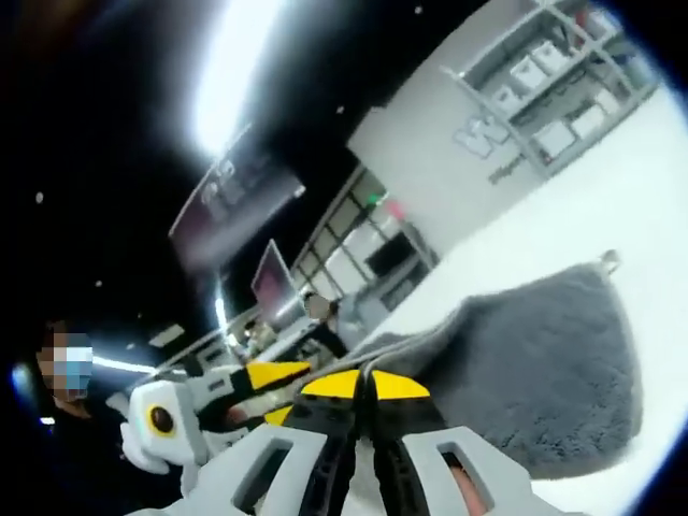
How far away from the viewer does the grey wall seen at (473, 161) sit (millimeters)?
about 2191 mm
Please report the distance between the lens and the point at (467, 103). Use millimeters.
about 1892 mm
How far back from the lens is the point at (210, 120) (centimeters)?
about 120.1 cm
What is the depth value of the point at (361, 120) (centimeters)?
about 270.3 cm
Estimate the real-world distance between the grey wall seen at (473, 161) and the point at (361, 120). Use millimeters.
about 1605 mm
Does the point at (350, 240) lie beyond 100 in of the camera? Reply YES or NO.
YES
